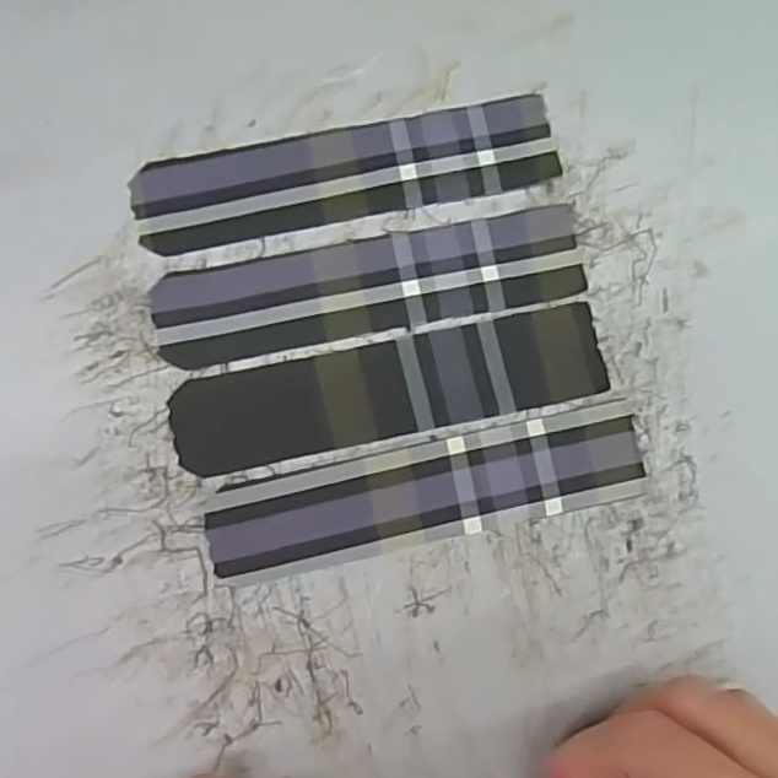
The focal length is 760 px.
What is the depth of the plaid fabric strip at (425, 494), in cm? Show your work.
Edge pixels: (207, 544), (638, 446)
Physical size: about 14.3 cm
Size in pixels = sqrt((638 - 207)^2 + (544 - 446)^2) = 442 px
Depth = focal length * physical size / size in pixels = 760 * 14.3 / 442 = 24.6 cm
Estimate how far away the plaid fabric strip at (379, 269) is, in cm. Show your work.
Edge pixels: (150, 315), (574, 237)
Physical size: about 14.2 cm
Size in pixels = sqrt((574 - 150)^2 + (315 - 237)^2) = 431 px
Depth = focal length * physical size / size in pixels = 760 * 14.2 / 431 = 25.0 cm
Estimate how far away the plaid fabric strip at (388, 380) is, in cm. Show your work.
Edge pixels: (174, 438), (599, 349)
Physical size: about 14.2 cm
Size in pixels = sqrt((599 - 174)^2 + (438 - 349)^2) = 434 px
Depth = focal length * physical size / size in pixels = 760 * 14.2 / 434 = 24.9 cm
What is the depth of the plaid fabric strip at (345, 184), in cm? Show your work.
Edge pixels: (133, 214), (551, 132)
Physical size: about 14.4 cm
Size in pixels = sqrt((551 - 133)^2 + (214 - 132)^2) = 426 px
Depth = focal length * physical size / size in pixels = 760 * 14.4 / 426 = 25.7 cm
